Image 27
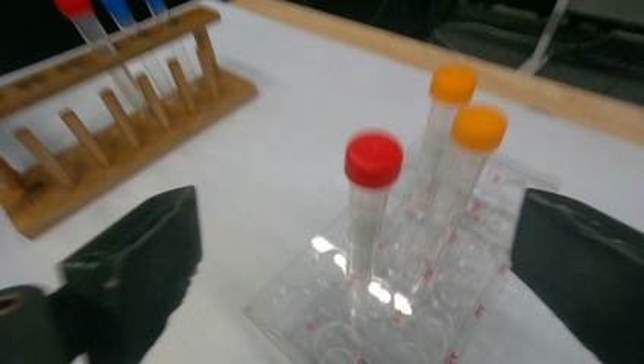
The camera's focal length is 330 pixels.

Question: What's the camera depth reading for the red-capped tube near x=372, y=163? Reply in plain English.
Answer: I'd say 114 mm.

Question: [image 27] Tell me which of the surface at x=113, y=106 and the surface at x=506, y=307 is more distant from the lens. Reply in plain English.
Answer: The surface at x=113, y=106 sits farther back.

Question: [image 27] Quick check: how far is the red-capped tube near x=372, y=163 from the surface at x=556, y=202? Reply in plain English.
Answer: roughly 55 mm

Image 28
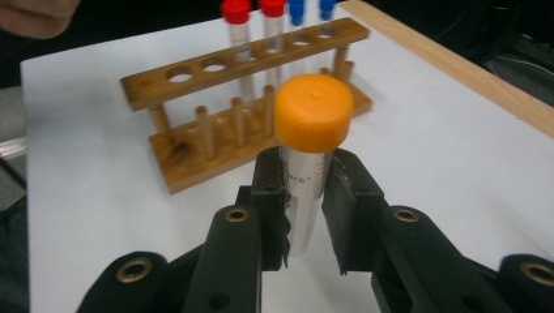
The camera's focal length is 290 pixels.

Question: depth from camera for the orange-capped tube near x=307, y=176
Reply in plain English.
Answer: Somewhere near 78 mm.

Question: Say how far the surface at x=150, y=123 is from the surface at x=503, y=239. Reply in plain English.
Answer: Approximately 356 mm.

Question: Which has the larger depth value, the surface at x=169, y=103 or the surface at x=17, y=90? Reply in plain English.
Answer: The surface at x=17, y=90 is the farther one.

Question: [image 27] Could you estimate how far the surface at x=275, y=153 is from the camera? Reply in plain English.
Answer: About 305 mm.

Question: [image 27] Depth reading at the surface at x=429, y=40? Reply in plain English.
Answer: Approximately 1670 mm.

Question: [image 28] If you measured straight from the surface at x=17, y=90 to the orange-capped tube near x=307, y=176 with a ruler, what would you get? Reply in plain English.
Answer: I'd say 1770 mm.

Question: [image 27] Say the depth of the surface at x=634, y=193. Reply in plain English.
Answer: I'd say 252 mm.

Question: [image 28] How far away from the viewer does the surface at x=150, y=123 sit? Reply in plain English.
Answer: About 315 mm from the camera.

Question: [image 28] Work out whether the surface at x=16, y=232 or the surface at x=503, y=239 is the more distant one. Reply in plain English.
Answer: I'd go with the surface at x=16, y=232.

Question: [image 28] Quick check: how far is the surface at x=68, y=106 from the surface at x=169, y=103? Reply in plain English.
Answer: Roughly 116 mm.

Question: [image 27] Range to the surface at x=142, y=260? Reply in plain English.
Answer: Roughly 62 mm.

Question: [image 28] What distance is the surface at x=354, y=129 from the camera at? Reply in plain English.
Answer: Maybe 316 mm.

